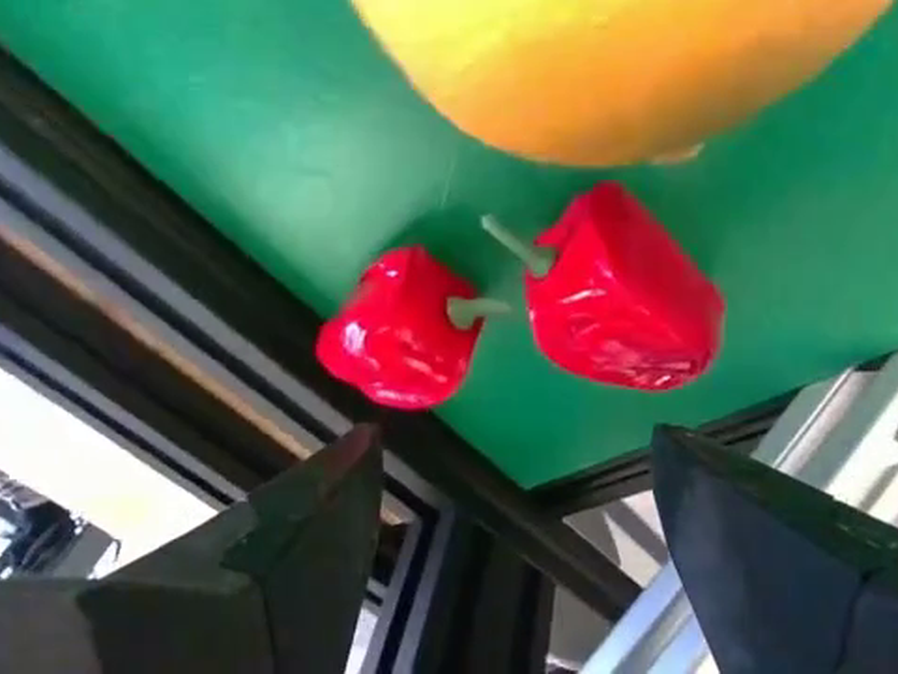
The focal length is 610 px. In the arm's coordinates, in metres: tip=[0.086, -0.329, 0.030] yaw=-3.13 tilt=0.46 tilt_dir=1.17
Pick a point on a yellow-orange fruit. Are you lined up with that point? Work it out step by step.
Yellow-orange fruit: pixel (608, 77)
Where the gripper would land: (540, 321)
Gap right in the picture ≈ 0.006 m
Gap up in the picture ≈ 0.071 m
Picture right, in the arm's axes = (cos(yaw), sin(yaw)) = (cos(-3.13), sin(-3.13)) = (-1.000, -0.012)
Picture up, in the arm's axes = (-sin(yaw), cos(yaw)) = (0.012, -1.000)
Move = gap right · picture right + gap up · picture up = 0.006 · (-1.000, -0.012) + 0.071 · (0.012, -1.000) = (-0.005, -0.071) m
Goal = tip + move = (0.086, -0.329) + (-0.005, -0.071) = (0.081, -0.400) m
Length of the move = √((-0.005)² + (-0.071)²) = 0.071 m
Lined up (within 0.02 m)? 0.071 ≥ 0.02, so no
